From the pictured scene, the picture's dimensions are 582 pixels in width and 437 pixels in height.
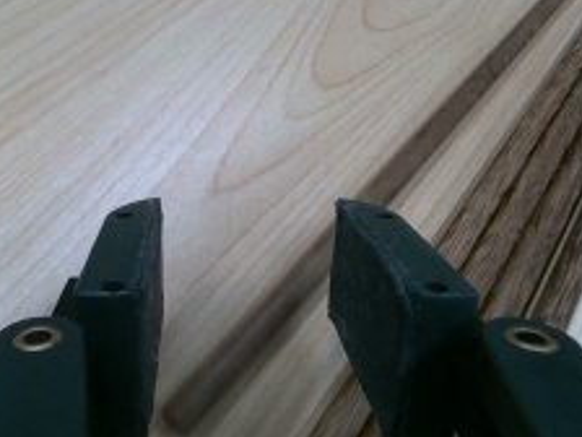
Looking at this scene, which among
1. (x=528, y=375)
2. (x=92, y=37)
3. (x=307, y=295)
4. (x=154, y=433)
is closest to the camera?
(x=528, y=375)

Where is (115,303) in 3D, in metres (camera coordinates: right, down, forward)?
(-0.022, 0.011, 0.070)

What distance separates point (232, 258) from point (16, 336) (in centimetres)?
6.3

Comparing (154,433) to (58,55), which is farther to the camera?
(58,55)

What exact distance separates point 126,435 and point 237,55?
11.2 centimetres

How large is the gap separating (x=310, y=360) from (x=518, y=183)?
0.238ft

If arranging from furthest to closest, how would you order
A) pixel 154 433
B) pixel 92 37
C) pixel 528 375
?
pixel 92 37 → pixel 154 433 → pixel 528 375

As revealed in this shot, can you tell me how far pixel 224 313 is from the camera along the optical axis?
0.386 feet

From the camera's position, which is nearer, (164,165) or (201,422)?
(201,422)

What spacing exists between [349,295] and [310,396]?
3.0 centimetres

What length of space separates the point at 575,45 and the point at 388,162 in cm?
7.9

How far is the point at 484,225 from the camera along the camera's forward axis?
143mm

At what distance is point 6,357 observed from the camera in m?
0.061

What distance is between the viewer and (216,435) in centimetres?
10.5

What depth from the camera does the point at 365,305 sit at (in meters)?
0.087

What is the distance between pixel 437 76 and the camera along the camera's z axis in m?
0.168

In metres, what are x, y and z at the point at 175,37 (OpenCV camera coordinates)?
(-0.033, -0.051, 0.156)

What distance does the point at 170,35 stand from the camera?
0.156 meters

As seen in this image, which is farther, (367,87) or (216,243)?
(367,87)

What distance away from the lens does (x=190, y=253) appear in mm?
123

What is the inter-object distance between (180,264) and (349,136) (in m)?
0.057

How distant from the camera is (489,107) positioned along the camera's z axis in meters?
0.166

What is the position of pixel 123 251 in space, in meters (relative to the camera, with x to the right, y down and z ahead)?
(-0.024, 0.005, 0.079)
